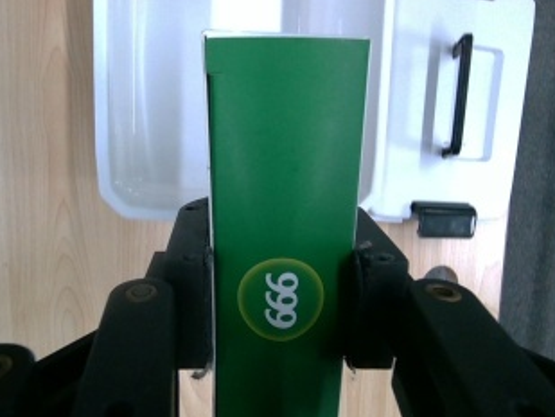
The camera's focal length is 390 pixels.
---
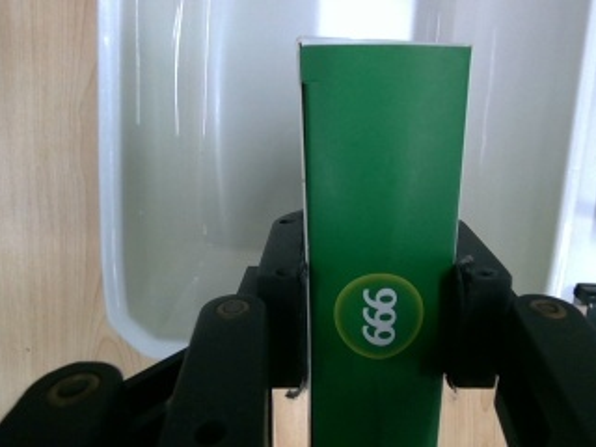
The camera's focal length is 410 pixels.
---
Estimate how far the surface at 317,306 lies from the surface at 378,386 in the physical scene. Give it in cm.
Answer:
2.2 cm
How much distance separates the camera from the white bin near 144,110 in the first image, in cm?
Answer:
32.7 cm
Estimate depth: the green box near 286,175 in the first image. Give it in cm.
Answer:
7.8 cm
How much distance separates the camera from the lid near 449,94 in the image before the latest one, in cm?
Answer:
38.9 cm
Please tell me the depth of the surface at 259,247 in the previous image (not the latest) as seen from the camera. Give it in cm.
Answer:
8.0 cm
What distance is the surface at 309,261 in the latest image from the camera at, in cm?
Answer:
8.0 cm
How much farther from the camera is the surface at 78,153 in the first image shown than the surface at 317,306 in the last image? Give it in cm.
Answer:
23.3 cm
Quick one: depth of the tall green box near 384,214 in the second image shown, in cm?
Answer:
7.7 cm
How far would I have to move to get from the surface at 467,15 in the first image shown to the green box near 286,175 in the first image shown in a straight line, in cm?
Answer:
39.5 cm
